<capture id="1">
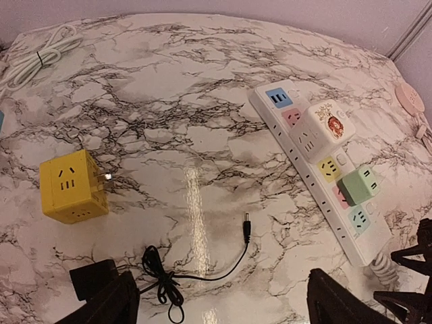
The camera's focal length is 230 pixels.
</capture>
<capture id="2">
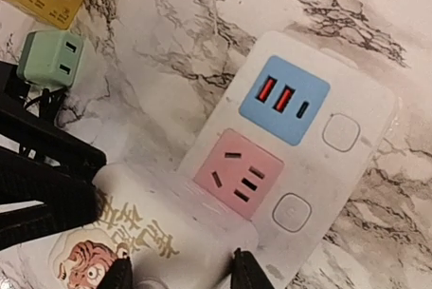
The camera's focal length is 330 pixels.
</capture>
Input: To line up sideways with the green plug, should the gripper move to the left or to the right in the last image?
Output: left
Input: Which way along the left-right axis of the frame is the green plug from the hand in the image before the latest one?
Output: right
